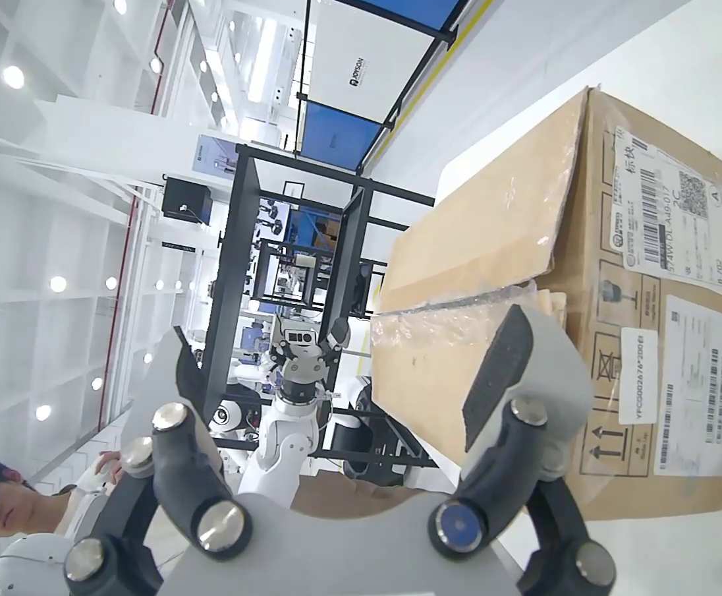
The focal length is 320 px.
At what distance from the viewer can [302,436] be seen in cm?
53.7

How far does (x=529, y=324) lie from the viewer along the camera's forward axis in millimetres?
87

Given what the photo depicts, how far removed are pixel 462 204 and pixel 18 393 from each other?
16.770 ft

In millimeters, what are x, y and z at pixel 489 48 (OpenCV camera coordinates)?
(804, -1555, 1931)

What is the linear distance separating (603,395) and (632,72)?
14.58 inches

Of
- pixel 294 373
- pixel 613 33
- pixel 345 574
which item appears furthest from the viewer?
pixel 613 33

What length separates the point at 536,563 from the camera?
7.0cm

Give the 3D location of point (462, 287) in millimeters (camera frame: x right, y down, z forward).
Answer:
(83, -4, 268)

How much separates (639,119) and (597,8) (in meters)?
1.586

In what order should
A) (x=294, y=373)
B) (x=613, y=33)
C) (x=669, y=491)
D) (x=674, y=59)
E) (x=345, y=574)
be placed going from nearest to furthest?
1. (x=345, y=574)
2. (x=669, y=491)
3. (x=674, y=59)
4. (x=294, y=373)
5. (x=613, y=33)

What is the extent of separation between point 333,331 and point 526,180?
0.398 meters

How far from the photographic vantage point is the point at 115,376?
14.925 ft

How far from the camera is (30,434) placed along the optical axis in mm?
3455

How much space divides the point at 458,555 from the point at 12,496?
47.64 inches

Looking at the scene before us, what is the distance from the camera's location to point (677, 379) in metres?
0.171

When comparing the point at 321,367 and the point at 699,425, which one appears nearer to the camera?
the point at 699,425

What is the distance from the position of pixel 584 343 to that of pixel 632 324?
0.035 metres

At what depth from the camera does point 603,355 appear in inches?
6.34

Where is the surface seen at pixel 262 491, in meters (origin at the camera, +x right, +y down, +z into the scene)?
(-0.165, 0.325, 0.514)

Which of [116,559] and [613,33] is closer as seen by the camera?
[116,559]

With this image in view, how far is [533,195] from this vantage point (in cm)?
20.4

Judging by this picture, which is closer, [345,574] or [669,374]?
[345,574]

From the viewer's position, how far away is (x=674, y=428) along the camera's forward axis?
16.8 cm
